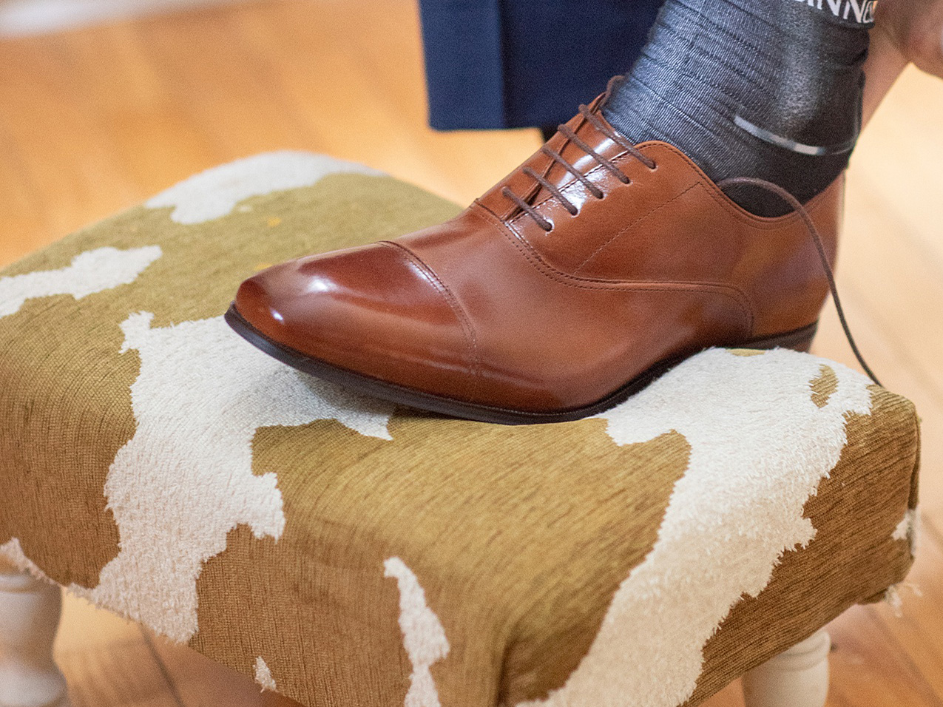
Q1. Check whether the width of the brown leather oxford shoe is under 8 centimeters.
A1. no

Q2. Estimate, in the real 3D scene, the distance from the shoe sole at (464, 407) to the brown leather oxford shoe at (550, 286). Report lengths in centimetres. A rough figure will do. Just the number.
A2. 7

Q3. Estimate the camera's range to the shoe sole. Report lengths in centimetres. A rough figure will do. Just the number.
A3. 128

